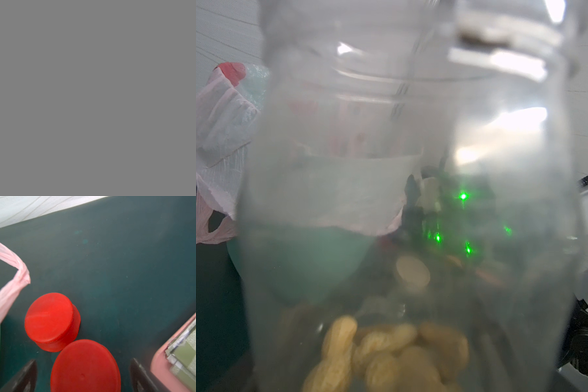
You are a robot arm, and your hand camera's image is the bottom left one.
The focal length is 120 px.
**Question:** If the hand keeps moving straight where it points, how far until the fingertips are level with the red lids @ column 49, row 319? Tell me briefly.
**Answer:** 4.9cm along the approach axis.

**Question:** Compared with the jaws, is the red lids @ column 49, row 319 on the left or the right? Tell me briefly.
**Answer:** Left.

**Question:** Vertical misalignment, gripper frame, to the red lids @ column 49, row 319: how much and which way? Tell me briefly.
**Answer:** Estimate: 0.6cm up.

